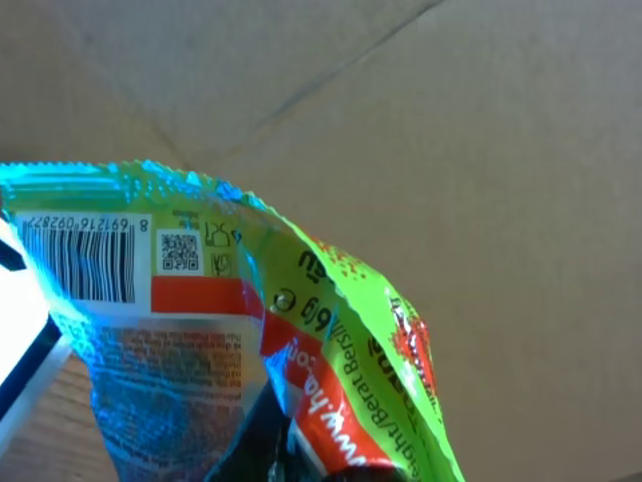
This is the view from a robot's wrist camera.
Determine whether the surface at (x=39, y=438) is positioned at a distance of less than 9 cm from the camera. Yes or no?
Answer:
no
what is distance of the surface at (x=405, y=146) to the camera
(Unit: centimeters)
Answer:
The depth is 22.8 cm.
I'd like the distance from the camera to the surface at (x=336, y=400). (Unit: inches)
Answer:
That's 2.8 in.
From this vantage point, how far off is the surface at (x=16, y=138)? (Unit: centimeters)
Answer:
Close to 20.2 cm.
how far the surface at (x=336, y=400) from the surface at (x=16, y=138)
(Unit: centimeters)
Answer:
About 21.2 cm, straight-line.
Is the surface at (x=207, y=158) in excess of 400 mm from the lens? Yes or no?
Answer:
no
